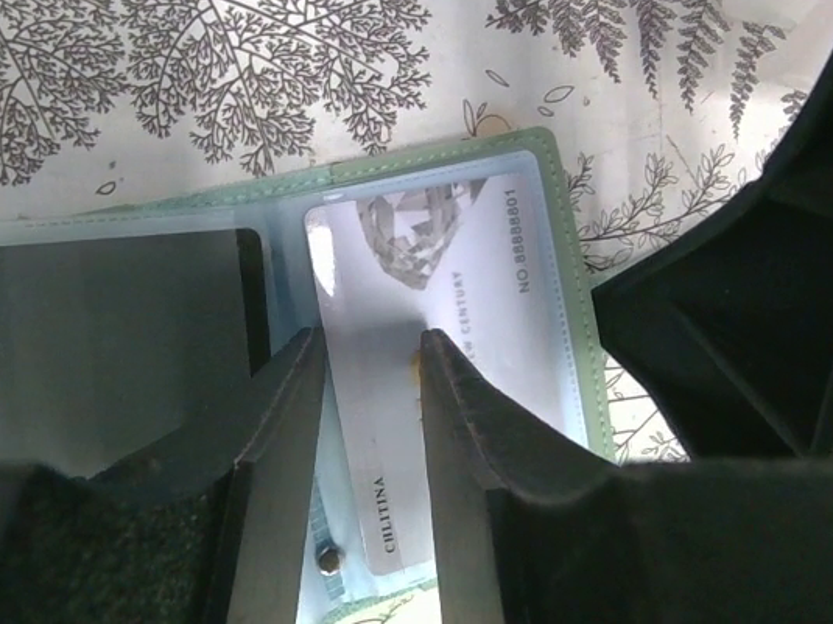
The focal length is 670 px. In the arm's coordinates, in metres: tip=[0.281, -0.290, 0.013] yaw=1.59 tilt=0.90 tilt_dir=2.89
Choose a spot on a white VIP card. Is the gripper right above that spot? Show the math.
White VIP card: at (432, 257)
Spot straight below the gripper: (371, 340)
Error right in the image ~ 0.013 m
Error up in the image ~ 0.019 m
Image right, in the arm's axes = (cos(yaw), sin(yaw)) = (cos(1.59), sin(1.59)) = (-0.019, 1.000)
Image up, in the arm's axes = (-sin(yaw), cos(yaw)) = (-1.000, -0.019)
Move = error right * image right + error up * image up = 0.013 * (-0.019, 1.000) + 0.019 * (-1.000, -0.019) = (-0.019, 0.013) m
New position = tip + move = (0.281, -0.290) + (-0.019, 0.013) = (0.262, -0.277) m
Distance to move = sqrt((-0.019)**2 + 0.013**2) = 0.023 m
Lined up (within 0.02 m)? 0.023 >= 0.02, so no
